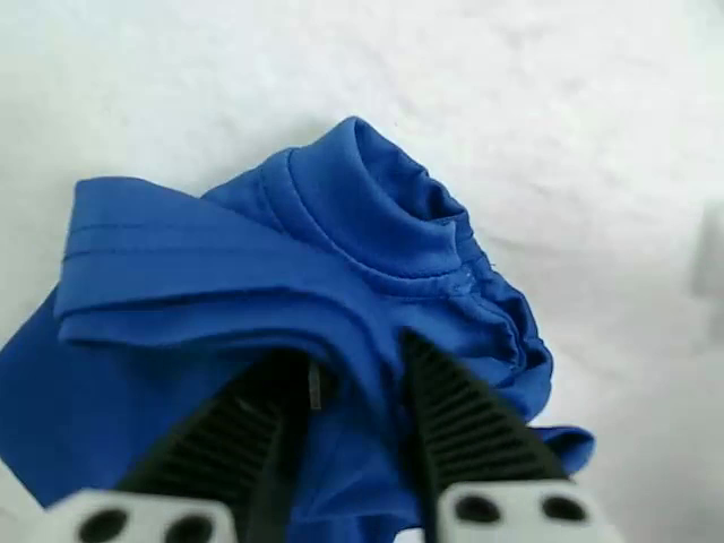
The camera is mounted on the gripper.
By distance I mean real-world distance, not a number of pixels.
**Question:** Now find how far pixel <70, 527> is from pixel <444, 497>. Reply in plain English.
**Answer:** That's roughly 5.2 cm.

**Question:** What is the distance between the camera and pixel <626, 302>? Reply in plain English.
**Answer:** The depth is 16.9 cm.

**Question:** Distance of pixel <70, 527> from the lens? Reply in plain English.
**Answer:** Somewhere near 7.0 cm.

**Question:** what is distance of pixel <475, 205> to the camera
Reply in plain English.
**Answer:** Depth: 16.3 cm.

**Question:** depth check: pixel <444, 497> vs pixel <594, 336>, which is farther
Reply in plain English.
**Answer:** Pixel <594, 336> is the more distant one.

**Question:** Can you tell me which is farther away, pixel <699, 448> or pixel <511, 439>? Reply in plain English.
**Answer:** Pixel <699, 448> is farther.

**Question:** Any idea how far pixel <594, 336> is from pixel <511, 439>? Reply in plain English.
**Answer:** 9.8 cm

**Question:** How far is it from pixel <626, 302> over to pixel <475, 205>? Reply in plain English.
**Answer:** Roughly 6.0 cm.

